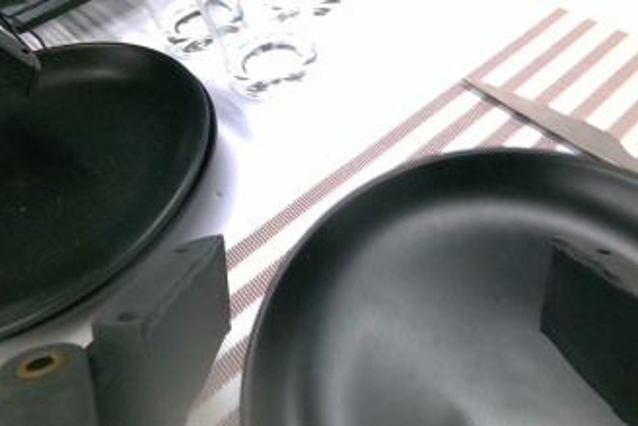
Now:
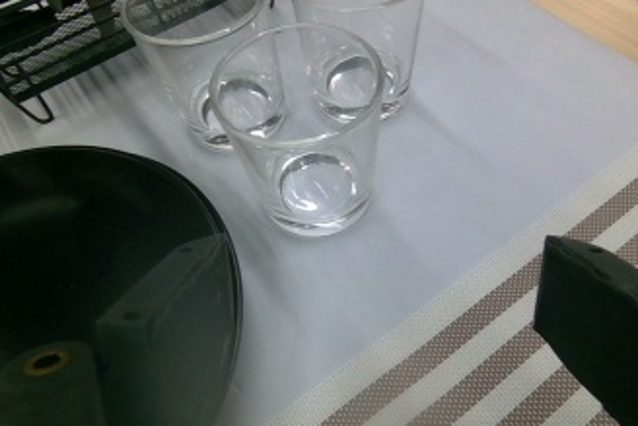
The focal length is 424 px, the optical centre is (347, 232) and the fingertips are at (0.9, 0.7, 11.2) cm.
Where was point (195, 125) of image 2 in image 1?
[170, 35]
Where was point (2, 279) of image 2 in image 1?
[21, 142]
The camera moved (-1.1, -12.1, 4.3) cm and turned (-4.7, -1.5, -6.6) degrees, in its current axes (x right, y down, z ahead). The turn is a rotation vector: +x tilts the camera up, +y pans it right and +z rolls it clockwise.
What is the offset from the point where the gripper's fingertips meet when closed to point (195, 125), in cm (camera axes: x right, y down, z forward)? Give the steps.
Match in image 1: (170, 35)
Lens distortion: small
Without the rotation = (170, 35) rotated by (4.7, 1.5, 6.6) degrees = (202, -26)
Parallax in y = -26 - 125 = -151 px
Pixels from centre = -26 - 232 = -258 px
Depth = (focal length * move down - pixels from centre * move ahead) / parallax = (424 * (-12.1) - (-258) * 4.3) / (-151) = (-5130.4 - (-1109.4)) / (-151) = -4021 / (-151) = 26.6 cm
Right of the camera = (x - centre x) * depth / focal length = (195 - 347) * 26.6 / 424 = -9.5 cm
Down from the camera = (y - centre y) * depth / focal length = (125 - 232) * 26.6 / 424 = -6.7 cm
From the fingertips = (right, down, depth) - fingertips = (-9.5, -6.7, 26.6) - (0.9, 0.7, 11.2) = (-10.4, -7.4, 15.4) cm
Would closing now pinch that exact spot? no
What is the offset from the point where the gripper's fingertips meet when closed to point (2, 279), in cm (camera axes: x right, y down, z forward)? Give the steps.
Match in image 1: (21, 142)
Lens distortion: small
Without the rotation = (21, 142) rotated by (4.7, 1.5, 6.6) degrees = (45, 70)
Parallax in y = 70 - 279 = -209 px
Pixels from centre = 70 - 232 = -162 px
Depth = (focal length * move down - pixels from centre * move ahead) / parallax = (424 * (-12.1) - (-162) * 4.3) / (-209) = (-5130.4 - (-696.6)) / (-209) = -4433.8 / (-209) = 21.2 cm
Right of the camera ≈ -17.4 cm
Down from the camera ≈ 2.4 cm
From the fingertips = (right, down, depth) - fingertips = (-17.4, 2.4, 21.2) - (0.9, 0.7, 11.2) = (-18.3, 1.7, 10.0) cm
Would closing now pinch that exact spot? no
